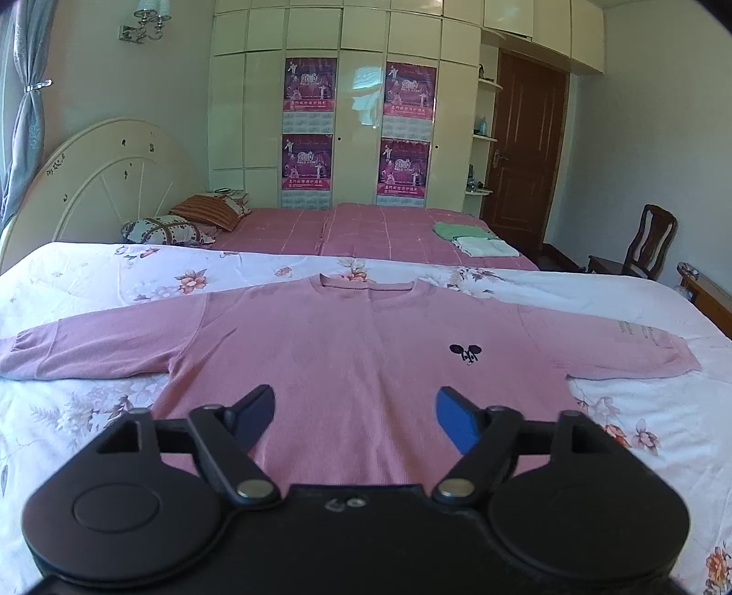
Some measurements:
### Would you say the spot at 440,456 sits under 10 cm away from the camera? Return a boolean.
False

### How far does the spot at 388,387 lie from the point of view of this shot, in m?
0.372

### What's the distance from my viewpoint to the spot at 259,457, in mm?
279

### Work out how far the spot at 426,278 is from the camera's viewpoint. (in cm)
62.0

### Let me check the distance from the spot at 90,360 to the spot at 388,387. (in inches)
15.7

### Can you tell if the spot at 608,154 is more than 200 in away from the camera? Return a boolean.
False

